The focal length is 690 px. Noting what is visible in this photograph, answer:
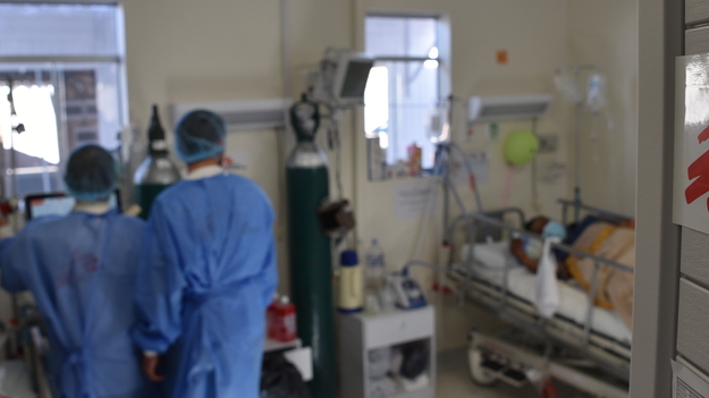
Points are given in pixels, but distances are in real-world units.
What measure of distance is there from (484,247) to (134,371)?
7.92 ft

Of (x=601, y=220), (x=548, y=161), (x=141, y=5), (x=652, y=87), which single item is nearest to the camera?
(x=652, y=87)

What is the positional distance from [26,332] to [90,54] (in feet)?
4.99

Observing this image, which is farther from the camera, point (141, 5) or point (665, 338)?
point (141, 5)

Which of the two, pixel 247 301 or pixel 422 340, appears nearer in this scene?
pixel 247 301

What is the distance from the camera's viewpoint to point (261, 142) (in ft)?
14.0

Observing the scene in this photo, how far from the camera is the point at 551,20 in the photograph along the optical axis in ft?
17.2

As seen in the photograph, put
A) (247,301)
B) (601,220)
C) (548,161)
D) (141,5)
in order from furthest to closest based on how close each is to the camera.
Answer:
(548,161) → (601,220) → (141,5) → (247,301)

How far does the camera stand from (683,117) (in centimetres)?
79

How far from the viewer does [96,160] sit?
3.07 meters

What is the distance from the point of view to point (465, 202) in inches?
199

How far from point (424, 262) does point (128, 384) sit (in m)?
2.27

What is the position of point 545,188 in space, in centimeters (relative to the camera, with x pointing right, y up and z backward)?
(149, 8, -540)

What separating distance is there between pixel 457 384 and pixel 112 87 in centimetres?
294

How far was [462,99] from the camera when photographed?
16.1 ft

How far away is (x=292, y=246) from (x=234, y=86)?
102 centimetres

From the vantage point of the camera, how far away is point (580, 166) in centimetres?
534

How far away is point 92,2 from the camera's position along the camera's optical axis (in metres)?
3.82

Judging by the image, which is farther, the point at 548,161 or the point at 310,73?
the point at 548,161

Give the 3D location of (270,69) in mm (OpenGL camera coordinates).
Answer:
(-513, 792, -4236)

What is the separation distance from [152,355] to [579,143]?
3.57 m

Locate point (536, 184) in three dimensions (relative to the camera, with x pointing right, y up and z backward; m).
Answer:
(1.41, 0.12, -5.35)

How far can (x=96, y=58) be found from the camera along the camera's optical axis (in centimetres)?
385
